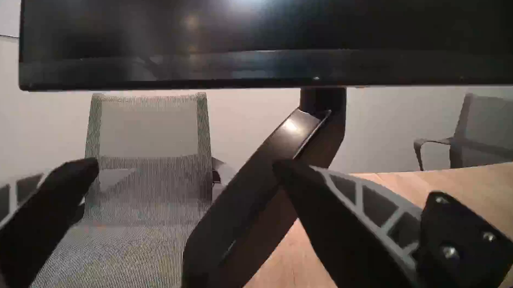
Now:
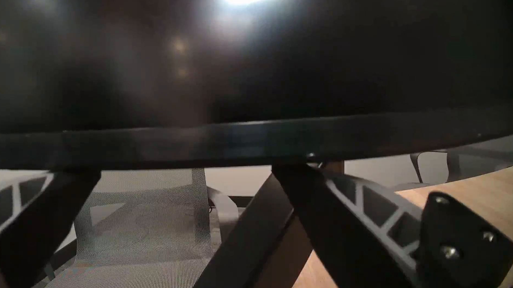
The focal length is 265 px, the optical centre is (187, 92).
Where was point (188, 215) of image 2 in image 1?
[193, 183]
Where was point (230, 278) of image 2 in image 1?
[235, 212]
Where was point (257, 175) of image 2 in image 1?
hidden
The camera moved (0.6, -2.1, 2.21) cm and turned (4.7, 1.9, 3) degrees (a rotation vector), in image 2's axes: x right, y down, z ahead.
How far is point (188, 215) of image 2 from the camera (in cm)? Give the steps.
Same point in image 1: (193, 183)
Lens distortion: small
With the camera's turn undone = (193, 183) rotated by (-4.7, -1.9, -3) degrees = (190, 208)
Parallax in y = 208 - 215 = -7 px, too small to triangulate
Depth ≈ 91.2 cm
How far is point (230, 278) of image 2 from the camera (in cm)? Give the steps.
Same point in image 1: (235, 212)
Lens distortion: too large to triangulate
Depth ≈ 16.4 cm
